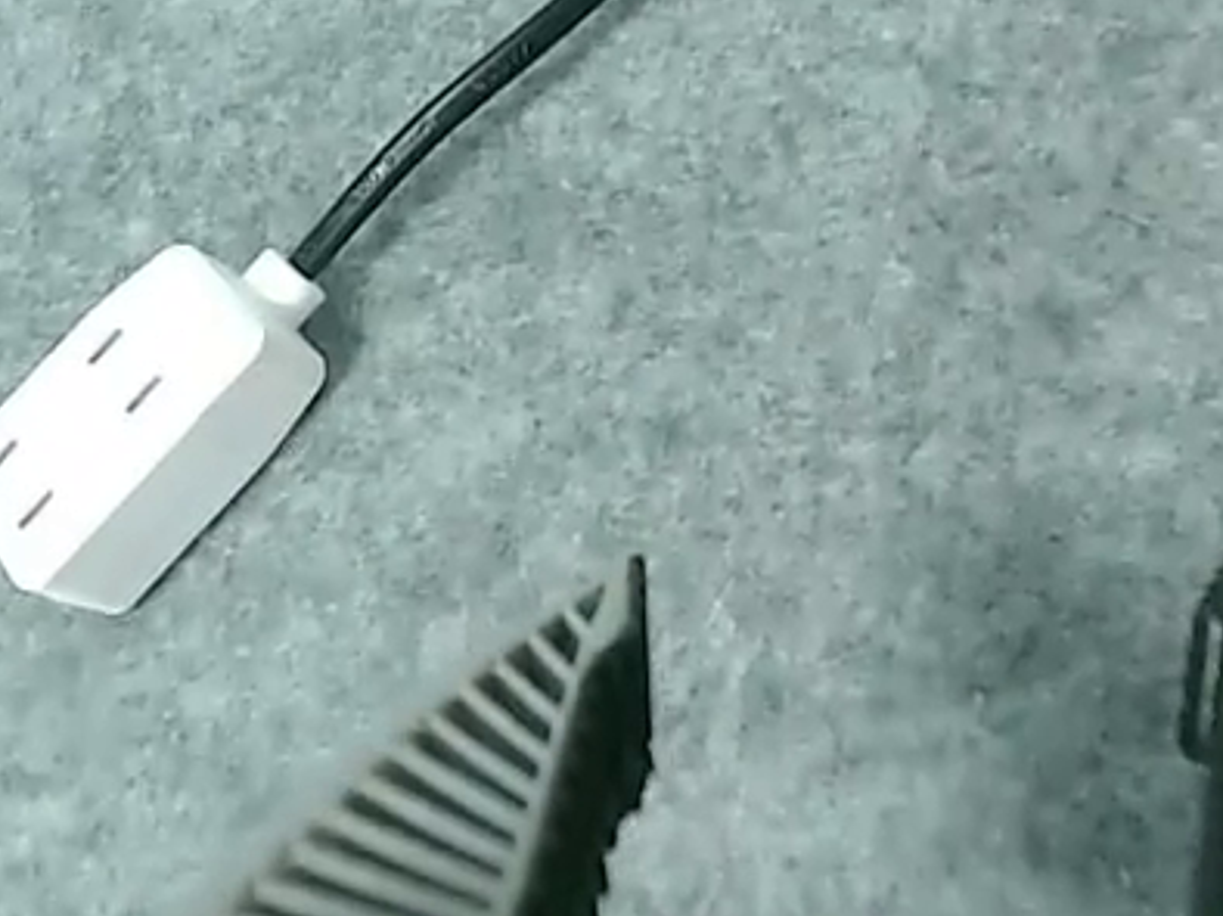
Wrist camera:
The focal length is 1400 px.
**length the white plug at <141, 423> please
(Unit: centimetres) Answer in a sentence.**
The estimated length of the white plug at <141, 423> is 5.7 centimeters.

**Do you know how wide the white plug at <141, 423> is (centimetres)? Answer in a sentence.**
Width-wise, the white plug at <141, 423> comes in at 3.3 centimeters.

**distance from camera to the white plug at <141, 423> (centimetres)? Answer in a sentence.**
Measured from the camera, the white plug at <141, 423> is 19.5 centimeters away.

